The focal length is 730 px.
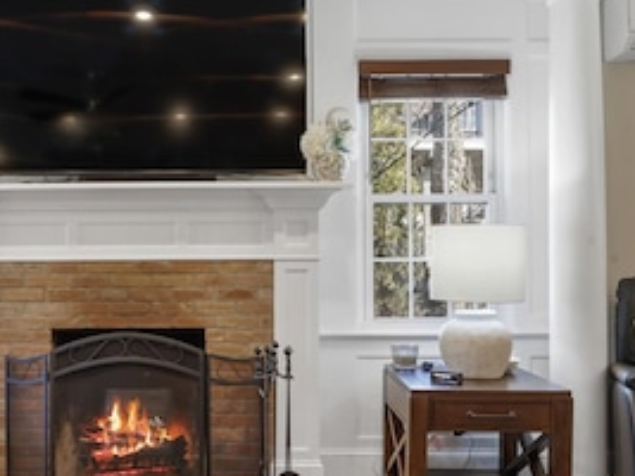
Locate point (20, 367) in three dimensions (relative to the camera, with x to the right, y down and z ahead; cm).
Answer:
(-138, 60, 324)

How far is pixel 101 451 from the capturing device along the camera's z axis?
324cm

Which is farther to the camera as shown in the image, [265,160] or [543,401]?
[265,160]

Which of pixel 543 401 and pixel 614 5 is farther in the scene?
pixel 614 5

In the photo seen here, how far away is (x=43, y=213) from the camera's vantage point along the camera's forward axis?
3.30m

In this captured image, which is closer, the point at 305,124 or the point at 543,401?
the point at 543,401

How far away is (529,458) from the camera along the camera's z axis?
320 cm

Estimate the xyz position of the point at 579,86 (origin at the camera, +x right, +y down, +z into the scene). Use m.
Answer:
(1.16, -0.67, 3.39)

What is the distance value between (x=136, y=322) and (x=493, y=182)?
1922mm

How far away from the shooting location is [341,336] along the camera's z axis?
357cm

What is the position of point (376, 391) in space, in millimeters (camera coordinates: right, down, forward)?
(281, 757, 3588)

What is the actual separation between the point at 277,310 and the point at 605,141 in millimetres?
1840

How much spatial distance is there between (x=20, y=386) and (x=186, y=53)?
172 cm

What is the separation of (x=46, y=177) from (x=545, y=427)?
2.44 m

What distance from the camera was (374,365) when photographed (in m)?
3.59

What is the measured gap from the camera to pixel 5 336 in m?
3.27

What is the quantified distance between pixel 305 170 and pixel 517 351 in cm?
138

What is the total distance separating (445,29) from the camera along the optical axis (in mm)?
3672

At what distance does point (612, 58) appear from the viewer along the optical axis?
145 inches

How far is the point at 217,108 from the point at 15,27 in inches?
40.1

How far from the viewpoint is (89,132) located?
3320 mm
